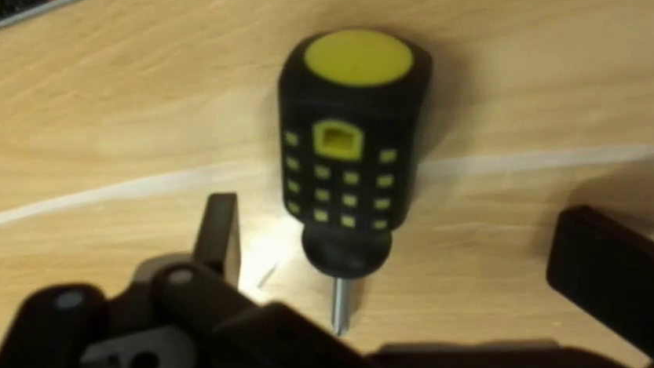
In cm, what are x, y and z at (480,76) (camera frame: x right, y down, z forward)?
(4.3, -3.0, 16.3)

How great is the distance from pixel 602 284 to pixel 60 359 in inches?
4.66

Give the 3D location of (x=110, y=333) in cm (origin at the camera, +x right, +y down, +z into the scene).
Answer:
(-4.1, 2.8, 10.7)

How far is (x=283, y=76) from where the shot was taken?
0.15 metres

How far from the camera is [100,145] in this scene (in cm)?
20.0

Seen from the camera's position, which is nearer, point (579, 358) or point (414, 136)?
point (579, 358)

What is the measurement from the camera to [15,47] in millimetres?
184

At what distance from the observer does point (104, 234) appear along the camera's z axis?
225mm

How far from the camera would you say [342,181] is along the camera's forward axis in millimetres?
152

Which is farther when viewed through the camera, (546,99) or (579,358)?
(546,99)

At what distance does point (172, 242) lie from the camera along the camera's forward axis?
221 mm

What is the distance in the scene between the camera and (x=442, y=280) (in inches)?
8.29

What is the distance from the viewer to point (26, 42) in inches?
7.17

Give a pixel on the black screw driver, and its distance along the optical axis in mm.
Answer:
[352,173], 150 mm

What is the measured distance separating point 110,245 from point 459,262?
13.6 centimetres

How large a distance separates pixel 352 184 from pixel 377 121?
0.02 meters

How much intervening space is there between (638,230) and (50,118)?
19.7cm
